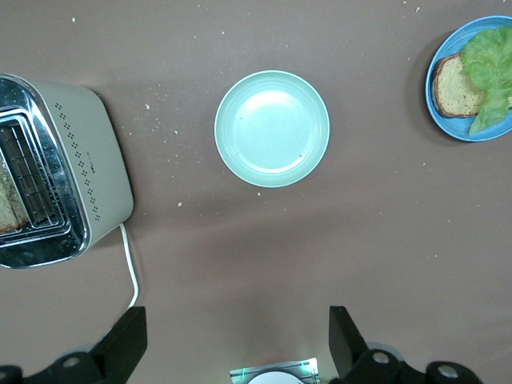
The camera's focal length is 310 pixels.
For grasp planning purposes, which is wider in reality, the bread slice at <458, 99> or the plate at <273, 118>? Format: JSON

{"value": "plate"}

relative to the plate at <273, 118>, is the toaster at <66, 192> down or up in the photo
Format: JSON

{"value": "down"}

To reach the bread slice at <458, 99> in this image, which way should the toaster at <66, 192> go vertically? Format: JSON

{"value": "up"}

Pretend the robot grabs the toaster at <66, 192> and brings it to the plate at <273, 118>. Does the gripper carry it left or right in the frame? Format: JSON

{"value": "right"}

Horizontally in the photo, is the path from the plate at <273, 118> to the bread slice at <458, 99> to the right or to the left? Format: JSON

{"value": "right"}

